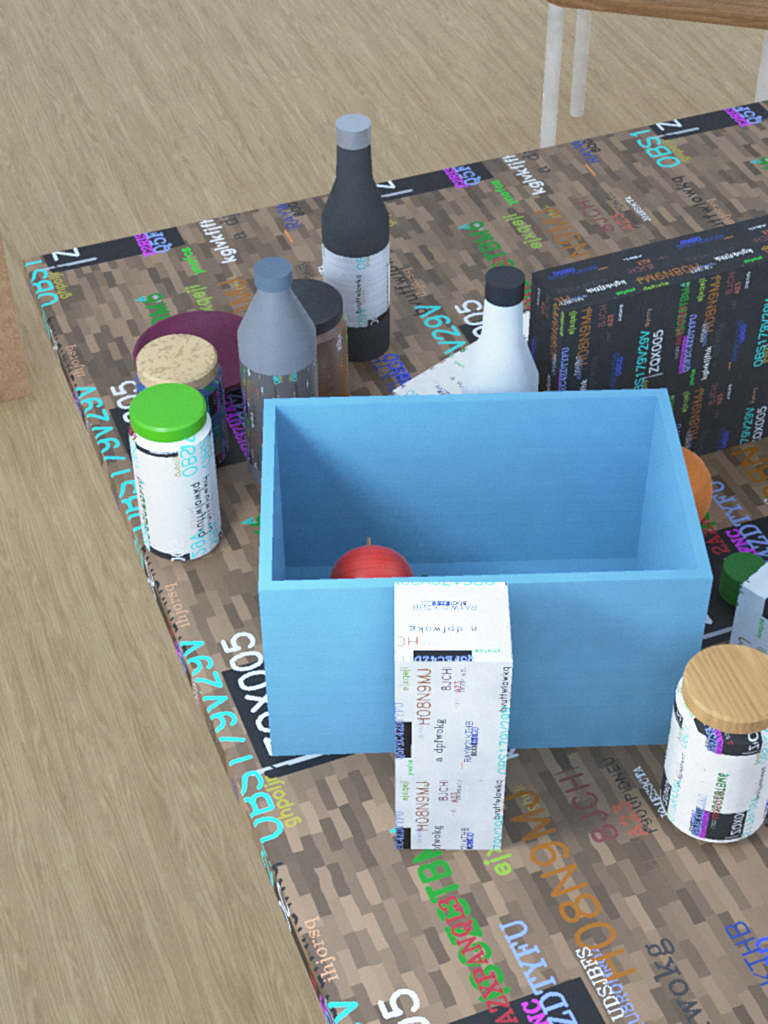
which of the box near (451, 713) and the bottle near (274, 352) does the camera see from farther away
The bottle.
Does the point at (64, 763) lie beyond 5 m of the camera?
No.
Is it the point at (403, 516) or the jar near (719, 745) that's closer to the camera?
The jar near (719, 745).
